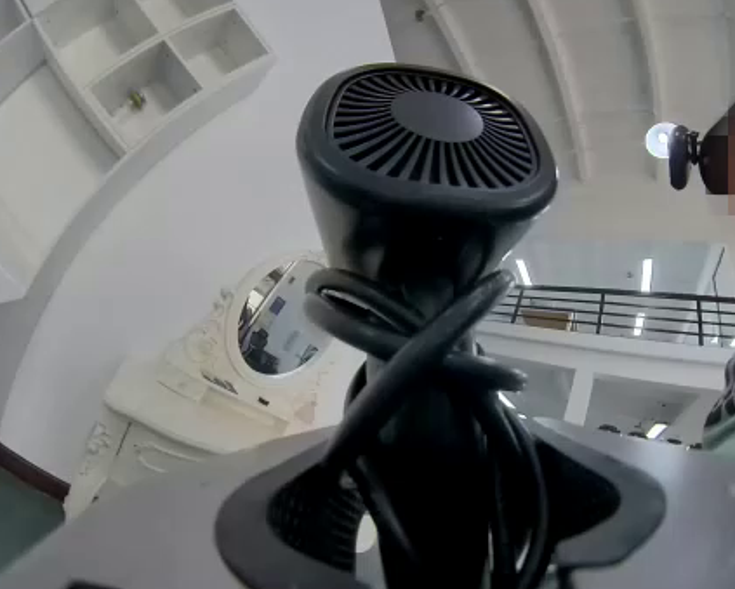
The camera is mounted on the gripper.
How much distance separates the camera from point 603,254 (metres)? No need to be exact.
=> About 4.23 m.
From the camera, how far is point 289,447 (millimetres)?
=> About 86 mm.
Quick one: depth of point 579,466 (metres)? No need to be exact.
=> About 0.05 m.
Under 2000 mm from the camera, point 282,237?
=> Yes.
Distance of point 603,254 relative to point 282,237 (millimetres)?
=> About 6311 mm.
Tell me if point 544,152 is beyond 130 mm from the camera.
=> No.
